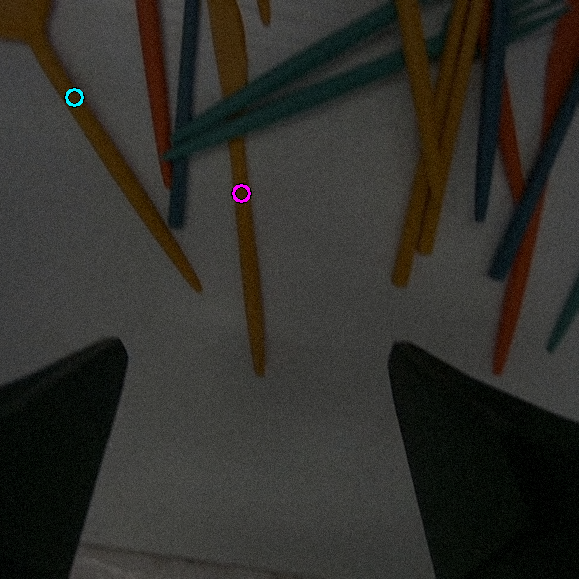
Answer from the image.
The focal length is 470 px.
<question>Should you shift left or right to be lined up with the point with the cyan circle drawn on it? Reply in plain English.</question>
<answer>Looks like left.</answer>
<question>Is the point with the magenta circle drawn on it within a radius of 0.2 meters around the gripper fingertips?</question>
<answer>yes</answer>
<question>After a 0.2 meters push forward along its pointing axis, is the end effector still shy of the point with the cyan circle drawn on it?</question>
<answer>no</answer>
